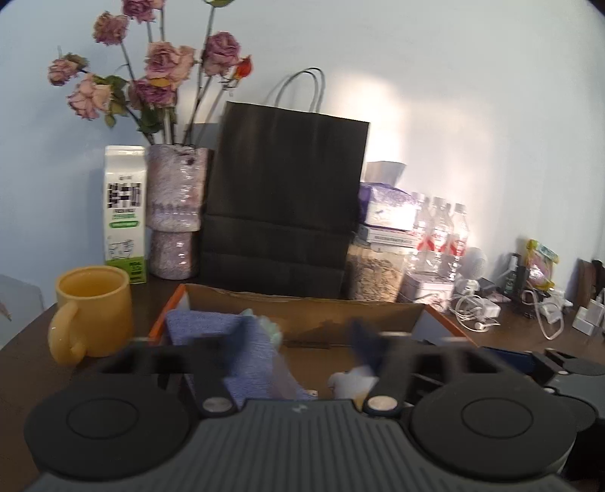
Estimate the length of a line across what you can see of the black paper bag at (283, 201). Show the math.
Real size ≈ 26.0 cm
Edge pixels: (206, 192), (357, 211)
Size in pixels = √((357 - 206)² + (211 - 192)²) = 152 px
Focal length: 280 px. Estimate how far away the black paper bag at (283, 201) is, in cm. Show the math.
Distance from the camera = focal length × real size / size in pixels = 280 × 26.0 / 152 = 47.9 cm
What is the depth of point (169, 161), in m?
0.416
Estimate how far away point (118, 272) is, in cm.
29.4
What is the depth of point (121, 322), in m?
0.265
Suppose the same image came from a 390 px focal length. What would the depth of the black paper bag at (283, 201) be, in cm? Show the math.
Distance from the camera = focal length × real size / size in pixels = 390 × 26.0 / 152 = 66.7 cm
